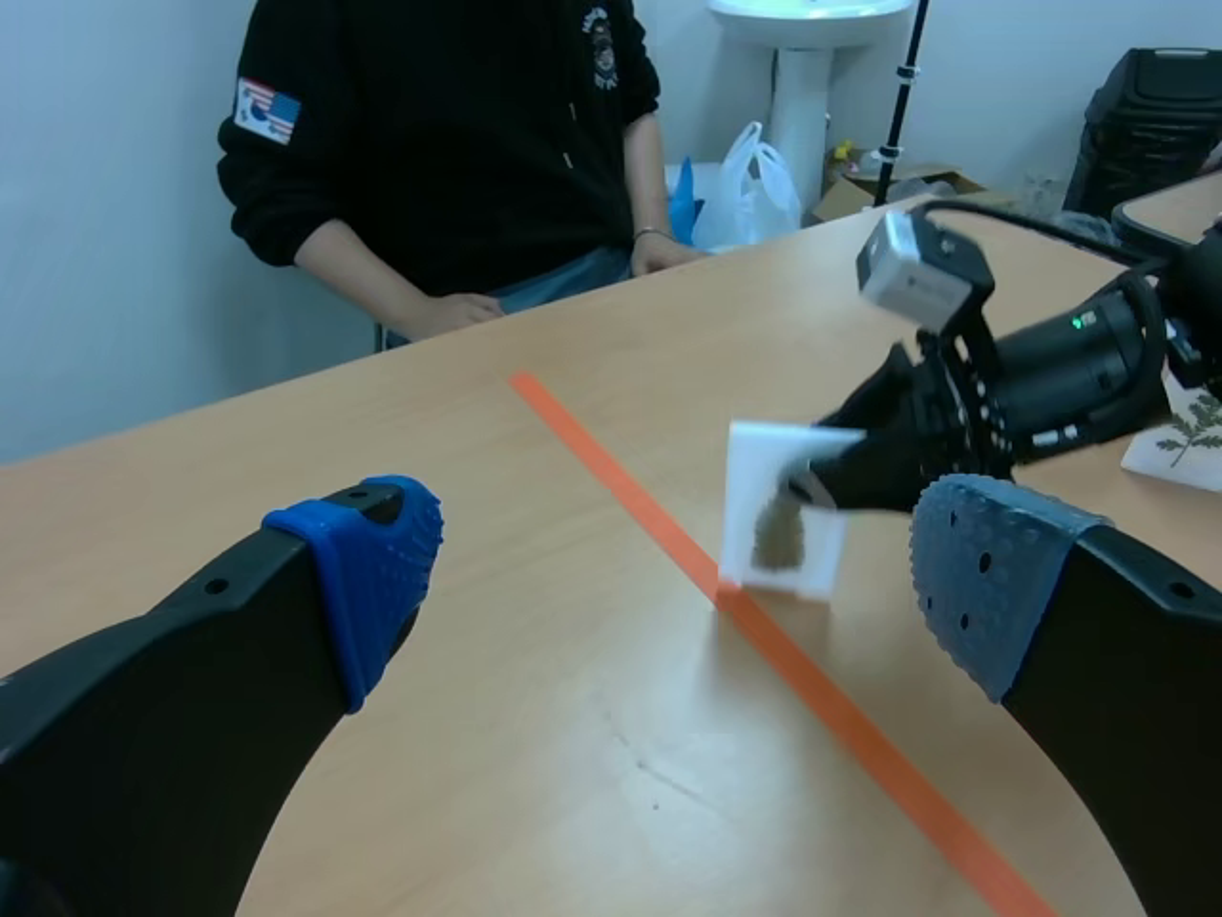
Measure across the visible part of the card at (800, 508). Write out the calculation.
Actual size ≈ 6.4 cm
Edges: (726, 496), (843, 516)
Apparent size = √((843 - 726)² + (516 - 496)²) = 119 px
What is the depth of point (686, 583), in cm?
43.2
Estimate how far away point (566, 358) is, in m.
0.622
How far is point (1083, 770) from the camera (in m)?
0.097
